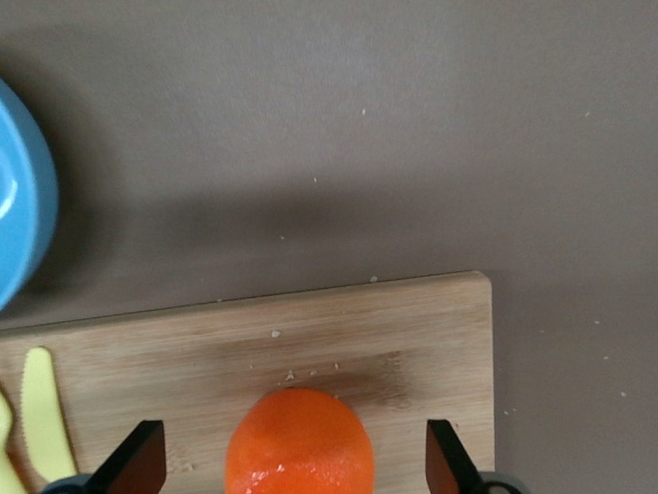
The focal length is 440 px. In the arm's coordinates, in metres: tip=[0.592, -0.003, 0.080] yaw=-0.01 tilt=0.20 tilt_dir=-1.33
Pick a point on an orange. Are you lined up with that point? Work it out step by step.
Orange: pixel (298, 459)
Going straight down, the gripper lands at: (297, 345)
Offset right in the picture: about -0.001 m
Offset up in the picture: about -0.028 m
Picture right, in the arm's axes = (cos(yaw), sin(yaw)) = (cos(-0.01), sin(-0.01)) = (1.000, -0.010)
Picture up, in the arm's axes = (-sin(yaw), cos(yaw)) = (0.010, 1.000)
Move = offset right * picture right + offset up * picture up = -0.001 * (1.000, -0.010) + (-0.028) * (0.010, 1.000) = (-0.001, -0.028) m
Target = tip + move = (0.592, -0.003) + (-0.001, -0.028) = (0.591, -0.031) m
Length of the move = sqrt((-0.001)^2 + (-0.028)^2) = 0.028 m
Lined up (within 0.02 m)? 0.028 >= 0.02, so no
